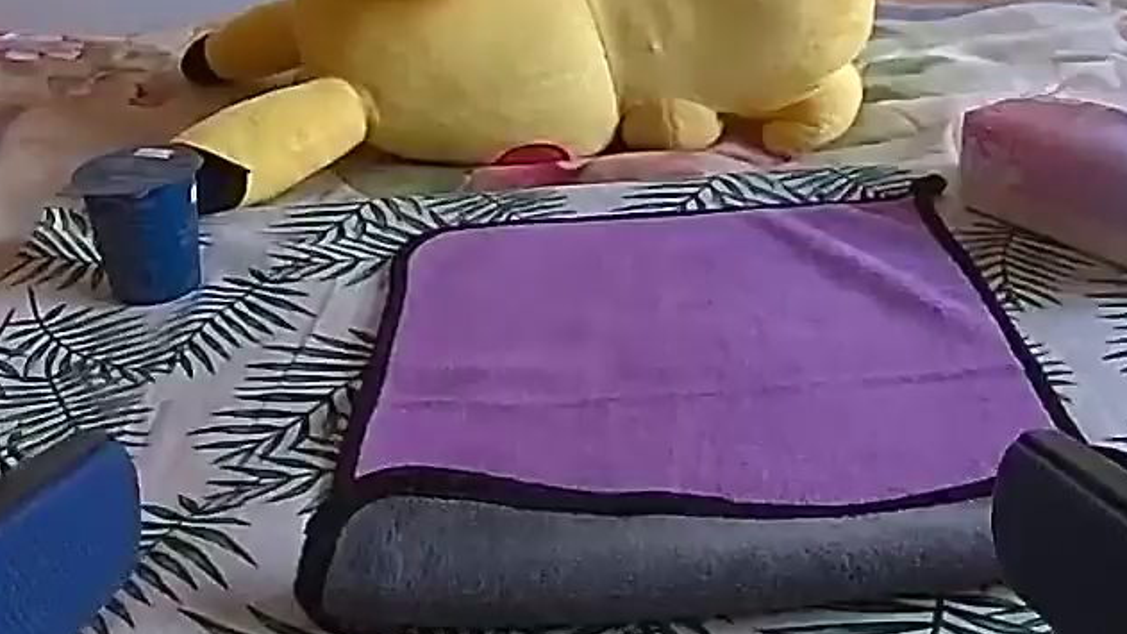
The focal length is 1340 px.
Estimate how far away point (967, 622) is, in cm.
40.4
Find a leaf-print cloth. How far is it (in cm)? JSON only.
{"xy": [25, 399], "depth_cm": 56.0}
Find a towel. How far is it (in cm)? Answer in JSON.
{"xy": [688, 361], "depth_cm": 56.9}
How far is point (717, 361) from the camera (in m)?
0.568
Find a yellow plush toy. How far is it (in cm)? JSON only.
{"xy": [581, 8], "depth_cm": 84.5}
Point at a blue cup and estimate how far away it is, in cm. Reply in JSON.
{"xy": [141, 220], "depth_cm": 63.5}
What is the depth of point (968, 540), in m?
0.420
